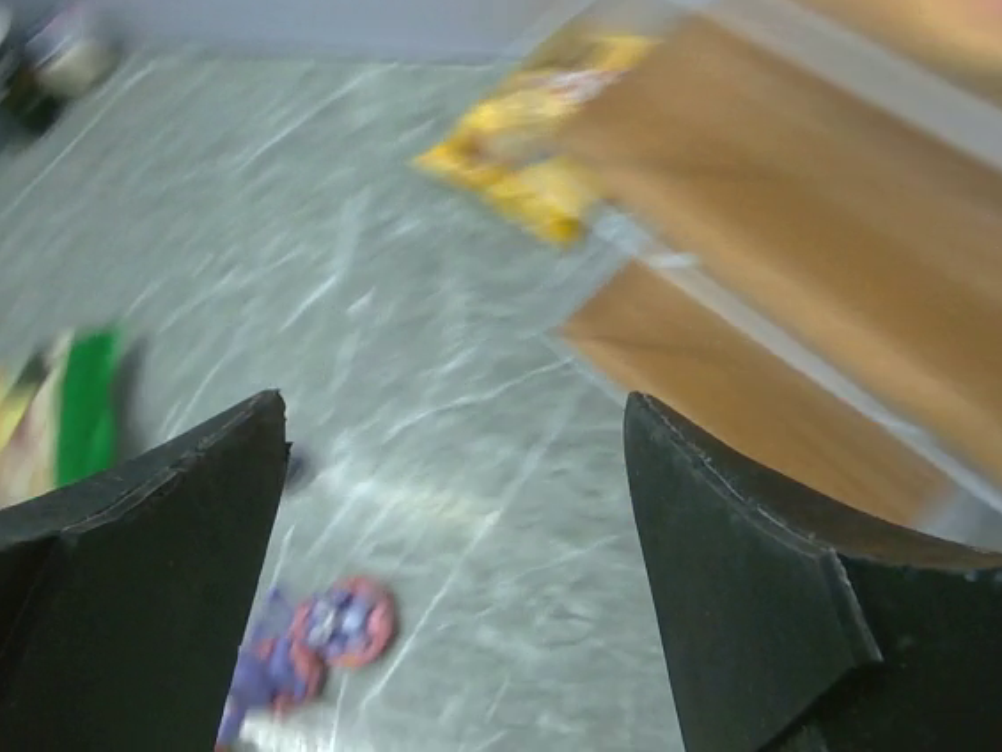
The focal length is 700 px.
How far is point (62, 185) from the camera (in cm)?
76.8
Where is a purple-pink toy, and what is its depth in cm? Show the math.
Position in the image: (313, 637)
Edge pixels: (266, 597), (319, 694)
Size in pixels = √((319 - 266)² + (694 - 597)²) = 111 px
Actual size ≈ 8.3 cm
Distance from the camera = focal length × actual size / size in pixels = 700 × 8.3 / 111 = 52.3 cm
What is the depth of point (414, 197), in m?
0.68
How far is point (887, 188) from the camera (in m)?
0.33
